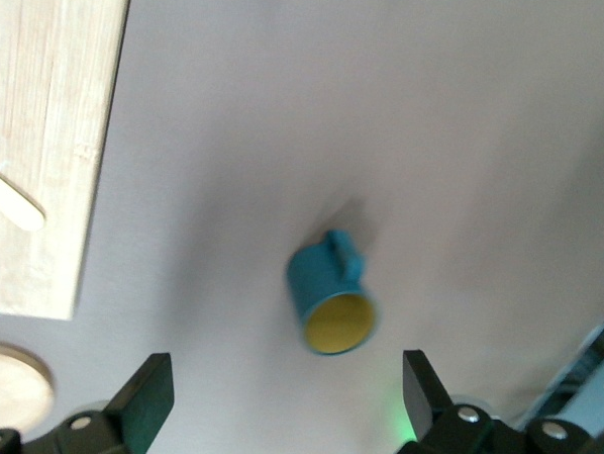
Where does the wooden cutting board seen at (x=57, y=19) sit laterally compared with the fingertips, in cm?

Approximately 17.8 centimeters left.

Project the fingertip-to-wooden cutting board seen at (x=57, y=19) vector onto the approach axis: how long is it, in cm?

14.6 centimeters along the approach axis.

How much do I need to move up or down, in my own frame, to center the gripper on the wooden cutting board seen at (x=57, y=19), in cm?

Jog 18.7 centimeters up.

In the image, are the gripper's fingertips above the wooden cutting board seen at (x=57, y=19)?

No.

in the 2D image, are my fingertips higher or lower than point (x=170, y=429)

In the 2D image, the fingertips appear higher than point (x=170, y=429).

